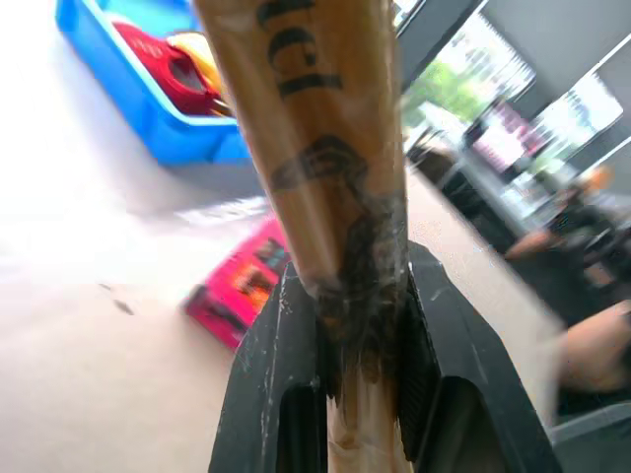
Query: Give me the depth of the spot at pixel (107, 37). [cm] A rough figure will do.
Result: 32 centimetres
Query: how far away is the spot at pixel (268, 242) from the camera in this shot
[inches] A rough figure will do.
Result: 12 inches
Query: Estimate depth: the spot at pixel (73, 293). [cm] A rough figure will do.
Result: 22 centimetres
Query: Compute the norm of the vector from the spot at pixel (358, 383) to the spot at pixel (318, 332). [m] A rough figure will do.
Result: 0.01 metres
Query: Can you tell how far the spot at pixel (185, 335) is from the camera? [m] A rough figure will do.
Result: 0.24 metres
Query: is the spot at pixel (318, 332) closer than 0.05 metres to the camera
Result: no
